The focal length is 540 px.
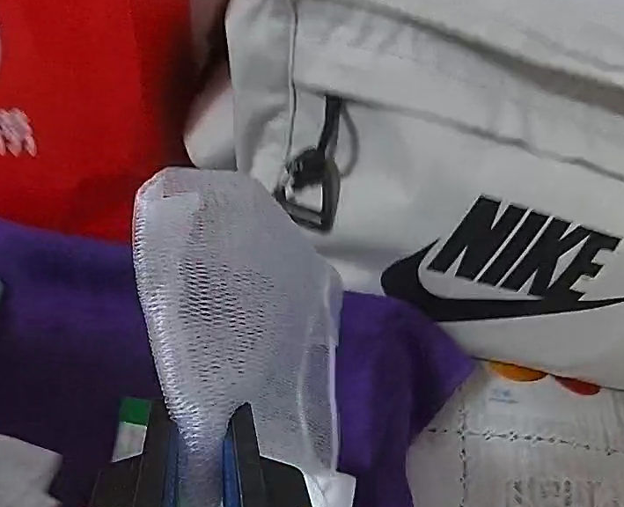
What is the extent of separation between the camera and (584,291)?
0.249 m

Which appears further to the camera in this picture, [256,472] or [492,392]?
[492,392]

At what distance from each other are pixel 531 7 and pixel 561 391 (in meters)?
0.211

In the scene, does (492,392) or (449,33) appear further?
(492,392)

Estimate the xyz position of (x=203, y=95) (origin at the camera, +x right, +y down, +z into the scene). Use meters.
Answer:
(-0.060, -0.092, 0.301)

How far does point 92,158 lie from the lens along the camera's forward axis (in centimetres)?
27.9

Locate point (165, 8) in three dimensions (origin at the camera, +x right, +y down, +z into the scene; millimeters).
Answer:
(-75, -136, 270)

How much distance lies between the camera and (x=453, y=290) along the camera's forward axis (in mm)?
257

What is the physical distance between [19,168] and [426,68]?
0.228 m

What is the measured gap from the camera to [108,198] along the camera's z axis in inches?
11.72

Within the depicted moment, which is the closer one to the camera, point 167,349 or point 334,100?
point 167,349

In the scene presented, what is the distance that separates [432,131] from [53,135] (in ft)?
0.644

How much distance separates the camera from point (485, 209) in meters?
0.240

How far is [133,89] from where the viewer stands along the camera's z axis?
25.5 centimetres

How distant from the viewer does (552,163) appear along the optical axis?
0.234 m

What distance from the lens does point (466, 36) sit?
0.726ft

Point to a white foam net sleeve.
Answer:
(234, 313)

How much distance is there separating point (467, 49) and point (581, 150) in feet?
0.234
